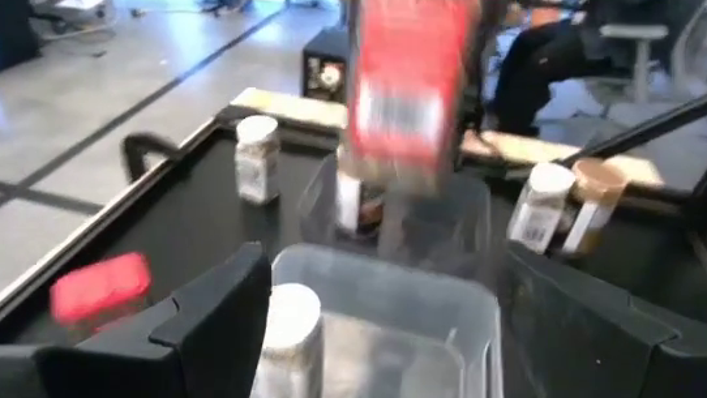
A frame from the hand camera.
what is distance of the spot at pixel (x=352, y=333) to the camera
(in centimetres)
~41.6 cm.
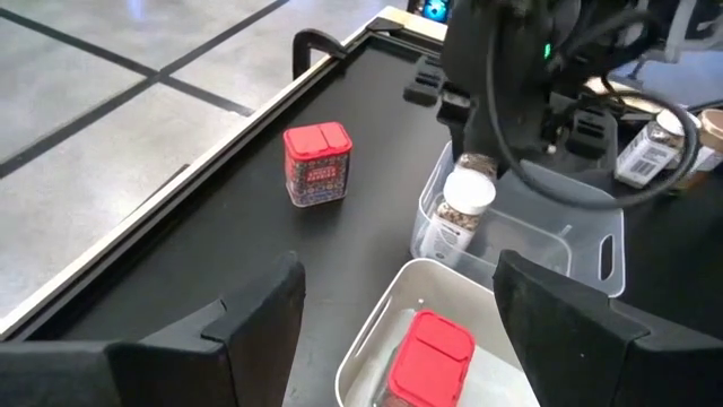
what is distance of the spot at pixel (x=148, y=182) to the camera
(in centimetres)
~146.5 cm.
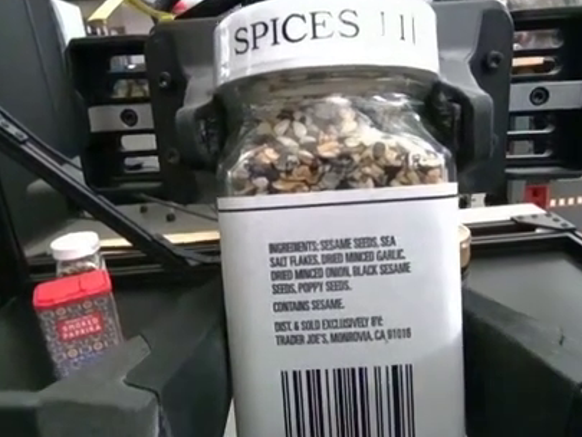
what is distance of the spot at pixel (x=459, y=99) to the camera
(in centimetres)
~9.0 cm.
